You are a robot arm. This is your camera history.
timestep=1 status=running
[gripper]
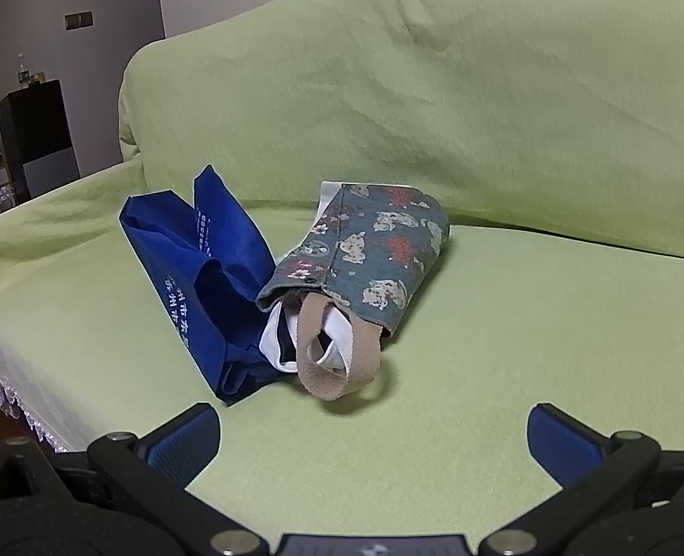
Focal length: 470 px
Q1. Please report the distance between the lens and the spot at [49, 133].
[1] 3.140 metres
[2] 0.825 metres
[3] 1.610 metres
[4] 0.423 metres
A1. 3

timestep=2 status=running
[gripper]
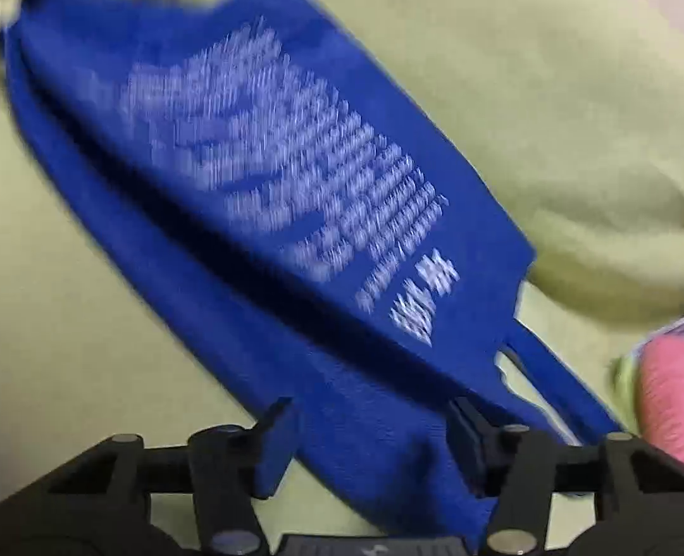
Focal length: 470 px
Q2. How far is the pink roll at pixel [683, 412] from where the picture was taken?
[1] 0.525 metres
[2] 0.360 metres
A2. 2

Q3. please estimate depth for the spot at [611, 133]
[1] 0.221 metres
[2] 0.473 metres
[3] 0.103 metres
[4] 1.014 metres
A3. 2

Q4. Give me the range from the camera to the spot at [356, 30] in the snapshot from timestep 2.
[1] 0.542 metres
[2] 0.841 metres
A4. 1

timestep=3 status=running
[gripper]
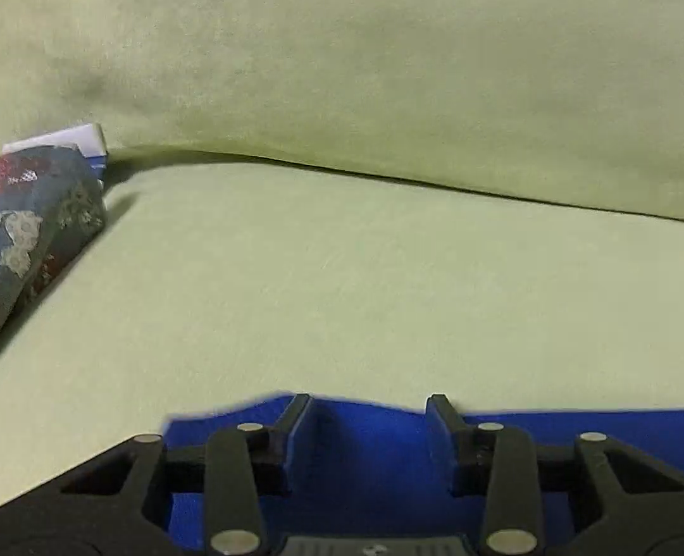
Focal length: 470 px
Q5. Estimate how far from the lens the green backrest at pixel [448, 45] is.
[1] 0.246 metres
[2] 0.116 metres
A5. 1

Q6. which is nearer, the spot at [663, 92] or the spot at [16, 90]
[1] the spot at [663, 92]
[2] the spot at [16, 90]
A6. 1

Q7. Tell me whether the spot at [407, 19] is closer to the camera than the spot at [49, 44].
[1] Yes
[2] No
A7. 1

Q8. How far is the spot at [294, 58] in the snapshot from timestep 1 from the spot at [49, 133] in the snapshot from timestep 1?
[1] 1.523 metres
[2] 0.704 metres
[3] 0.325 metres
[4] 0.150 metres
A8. 1

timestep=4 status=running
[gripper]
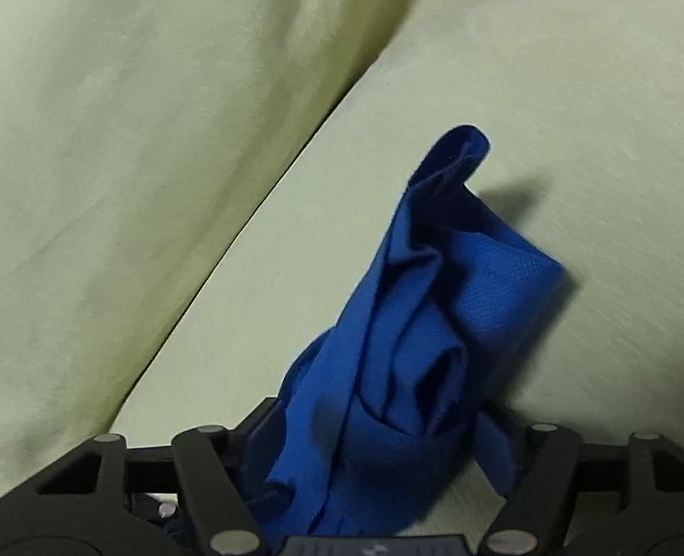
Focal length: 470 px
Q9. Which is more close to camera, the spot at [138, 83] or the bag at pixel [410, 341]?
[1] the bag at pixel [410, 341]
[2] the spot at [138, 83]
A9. 1

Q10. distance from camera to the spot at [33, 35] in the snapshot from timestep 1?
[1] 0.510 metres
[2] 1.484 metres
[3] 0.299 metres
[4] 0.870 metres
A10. 2

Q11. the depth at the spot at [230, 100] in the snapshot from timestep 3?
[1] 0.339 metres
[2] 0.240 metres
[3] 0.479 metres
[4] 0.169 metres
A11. 1

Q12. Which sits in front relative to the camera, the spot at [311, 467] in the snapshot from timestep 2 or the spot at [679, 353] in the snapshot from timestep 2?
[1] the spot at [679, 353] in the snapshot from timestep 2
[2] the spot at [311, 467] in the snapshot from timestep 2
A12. 2

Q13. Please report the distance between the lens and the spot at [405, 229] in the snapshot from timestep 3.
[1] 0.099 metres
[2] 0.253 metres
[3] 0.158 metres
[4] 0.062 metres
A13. 2

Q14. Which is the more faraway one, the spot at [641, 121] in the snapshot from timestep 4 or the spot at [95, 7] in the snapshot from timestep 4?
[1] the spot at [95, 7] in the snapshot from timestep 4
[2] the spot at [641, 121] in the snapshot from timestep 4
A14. 1

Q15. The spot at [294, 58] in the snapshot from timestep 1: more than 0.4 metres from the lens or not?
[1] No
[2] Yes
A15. 2

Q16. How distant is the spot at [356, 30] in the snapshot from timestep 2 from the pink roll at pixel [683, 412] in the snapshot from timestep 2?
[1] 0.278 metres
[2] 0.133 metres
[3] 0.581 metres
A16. 3

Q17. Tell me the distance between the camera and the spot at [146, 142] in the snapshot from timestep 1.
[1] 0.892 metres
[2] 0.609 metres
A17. 1

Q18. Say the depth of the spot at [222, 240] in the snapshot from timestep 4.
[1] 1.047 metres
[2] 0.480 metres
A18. 2

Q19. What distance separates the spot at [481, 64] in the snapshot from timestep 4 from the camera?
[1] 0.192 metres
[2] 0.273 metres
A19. 2

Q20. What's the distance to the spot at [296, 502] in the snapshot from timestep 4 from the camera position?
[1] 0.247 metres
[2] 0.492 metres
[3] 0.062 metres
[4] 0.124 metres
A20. 4

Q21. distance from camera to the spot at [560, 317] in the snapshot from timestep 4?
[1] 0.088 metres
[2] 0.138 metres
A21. 2

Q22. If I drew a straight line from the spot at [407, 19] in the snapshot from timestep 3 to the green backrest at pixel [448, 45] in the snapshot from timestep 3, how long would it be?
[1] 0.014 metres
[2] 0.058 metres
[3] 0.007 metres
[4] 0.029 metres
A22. 4

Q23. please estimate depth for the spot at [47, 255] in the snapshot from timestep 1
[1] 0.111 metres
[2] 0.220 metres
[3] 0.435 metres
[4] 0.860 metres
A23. 4

